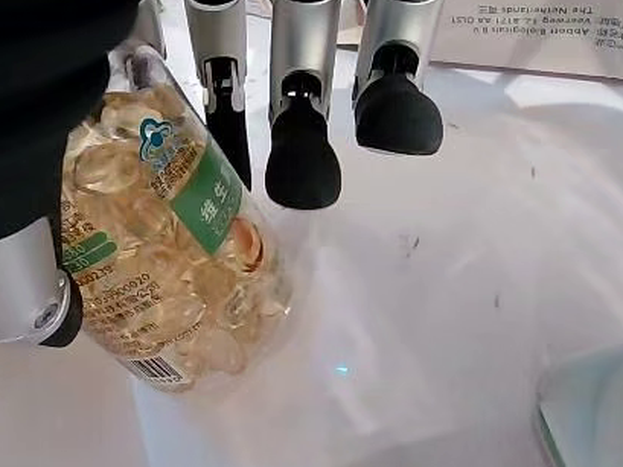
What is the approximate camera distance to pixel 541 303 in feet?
0.379

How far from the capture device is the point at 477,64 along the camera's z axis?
15.1cm

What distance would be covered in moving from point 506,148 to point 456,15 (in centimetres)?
4.3

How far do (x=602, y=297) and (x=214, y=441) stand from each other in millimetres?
98

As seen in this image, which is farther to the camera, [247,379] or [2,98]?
[247,379]

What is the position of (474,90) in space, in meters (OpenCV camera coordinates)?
(0.049, -0.044, 0.150)

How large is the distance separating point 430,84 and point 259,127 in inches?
2.38

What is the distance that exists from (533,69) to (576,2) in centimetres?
2.1

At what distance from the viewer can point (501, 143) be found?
5.42 inches

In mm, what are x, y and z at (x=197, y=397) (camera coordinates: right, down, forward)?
(-31, 45, 126)

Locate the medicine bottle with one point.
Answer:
(165, 262)

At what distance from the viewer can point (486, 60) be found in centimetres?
14.8

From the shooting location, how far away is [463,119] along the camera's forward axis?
0.145 metres

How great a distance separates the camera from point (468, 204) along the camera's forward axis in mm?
132

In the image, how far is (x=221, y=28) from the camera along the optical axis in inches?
4.43

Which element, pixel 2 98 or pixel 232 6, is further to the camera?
pixel 232 6

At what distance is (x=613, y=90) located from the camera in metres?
0.136
